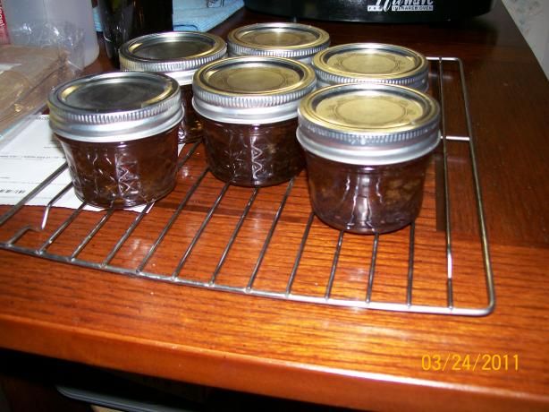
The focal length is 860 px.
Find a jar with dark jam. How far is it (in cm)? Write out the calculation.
Pixel: (367, 153)
Opposite edges: (363, 232), (370, 85)
Span in the image = sqrt((370 - 363)^2 + (232 - 85)^2) = 147 px
True span: about 7.5 cm
Distance = focal length * true span / span in the image = 860 * 7.5 / 147 = 43.9 cm
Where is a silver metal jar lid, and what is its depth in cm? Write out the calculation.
Pixel: (368, 123)
Opposite edges: (299, 123), (438, 124)
Span in the image = sqrt((438 - 299)^2 + (124 - 123)^2) = 139 px
True span: about 7.1 cm
Distance = focal length * true span / span in the image = 860 * 7.1 / 139 = 43.9 cm
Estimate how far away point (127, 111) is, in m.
0.449
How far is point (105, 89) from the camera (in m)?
0.484
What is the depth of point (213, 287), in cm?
41.2
